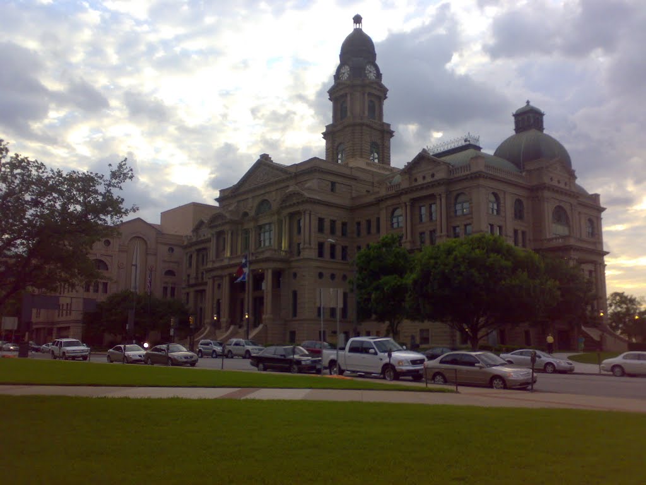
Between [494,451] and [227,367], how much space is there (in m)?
33.0

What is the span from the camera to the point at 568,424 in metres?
12.2

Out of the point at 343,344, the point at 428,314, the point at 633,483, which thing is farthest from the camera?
the point at 428,314

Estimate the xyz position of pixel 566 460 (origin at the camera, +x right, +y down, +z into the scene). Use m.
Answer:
(3.45, 3.08, 8.92)

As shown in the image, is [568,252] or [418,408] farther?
[568,252]

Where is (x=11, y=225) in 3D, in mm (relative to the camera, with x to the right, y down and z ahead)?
(-10145, -545, 20547)

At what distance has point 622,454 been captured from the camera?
9305 millimetres

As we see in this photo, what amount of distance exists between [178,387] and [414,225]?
57016 mm

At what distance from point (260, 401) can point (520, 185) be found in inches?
2456

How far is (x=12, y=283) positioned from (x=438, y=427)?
17.4 meters

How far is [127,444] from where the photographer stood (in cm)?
997

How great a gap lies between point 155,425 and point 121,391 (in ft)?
26.0

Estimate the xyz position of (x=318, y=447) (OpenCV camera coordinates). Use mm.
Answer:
(-63, 3142, 9680)

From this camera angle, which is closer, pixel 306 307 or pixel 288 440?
pixel 288 440

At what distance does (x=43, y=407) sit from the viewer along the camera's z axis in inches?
554

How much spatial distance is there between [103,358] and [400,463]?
176 ft

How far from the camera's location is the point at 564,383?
94.0 ft

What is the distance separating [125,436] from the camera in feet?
34.9

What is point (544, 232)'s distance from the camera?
7150 cm

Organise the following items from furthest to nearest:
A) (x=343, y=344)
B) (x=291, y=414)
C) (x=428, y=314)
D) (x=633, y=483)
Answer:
(x=428, y=314)
(x=343, y=344)
(x=291, y=414)
(x=633, y=483)

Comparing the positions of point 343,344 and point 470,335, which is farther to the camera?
point 470,335

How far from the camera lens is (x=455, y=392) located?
21297 millimetres

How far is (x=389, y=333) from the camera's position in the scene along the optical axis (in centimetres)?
6519
